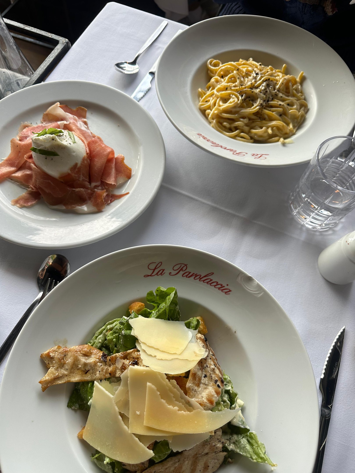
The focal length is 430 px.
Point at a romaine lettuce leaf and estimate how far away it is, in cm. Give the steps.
Position in the image: (247, 447)
Endpoints: (223, 436), (276, 465)
Apparent span = √((276 - 223)² + (465 - 436)²) = 60 px
True span ≈ 5.9 cm
Distance from the camera = focal length × true span / apparent span = 430 × 5.9 / 60 = 42.3 cm
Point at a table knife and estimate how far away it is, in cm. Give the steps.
Position in the image: (147, 79)
Endpoints: (135, 99), (179, 30)
Apparent span = √((179 - 135)² + (99 - 30)²) = 82 px
True span ≈ 13.0 cm
Distance from the camera = focal length × true span / apparent span = 430 × 13.0 / 82 = 68.2 cm
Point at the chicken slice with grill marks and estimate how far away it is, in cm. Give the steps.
Position in the image: (84, 364)
Endpoints: (47, 367), (141, 360)
Apparent span = √((141 - 47)² + (367 - 360)²) = 94 px
True span ≈ 9.6 cm
Distance from the camera = focal length × true span / apparent span = 430 × 9.6 / 94 = 43.9 cm
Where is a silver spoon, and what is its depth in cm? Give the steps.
Position in the image: (133, 63)
Endpoints: (122, 72), (167, 22)
Apparent span = √((167 - 122)² + (72 - 22)²) = 67 px
True span ≈ 10.8 cm
Distance from the camera = focal length × true span / apparent span = 430 × 10.8 / 67 = 69.3 cm
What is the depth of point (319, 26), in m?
0.774
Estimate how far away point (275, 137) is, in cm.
61.2
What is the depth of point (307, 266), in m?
0.531
